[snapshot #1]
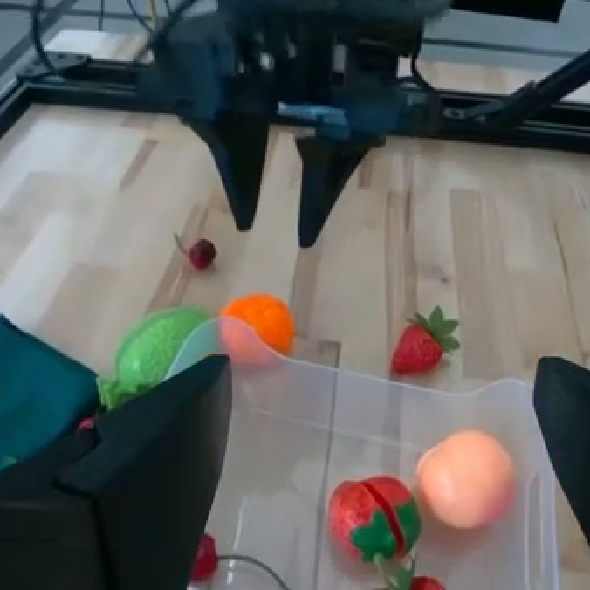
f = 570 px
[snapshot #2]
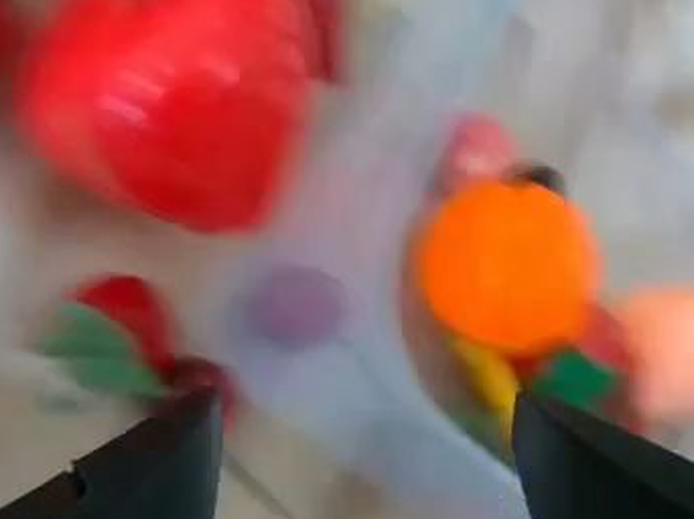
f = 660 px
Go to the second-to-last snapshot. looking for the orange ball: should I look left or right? Right
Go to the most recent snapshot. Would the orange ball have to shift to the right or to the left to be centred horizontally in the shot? Left
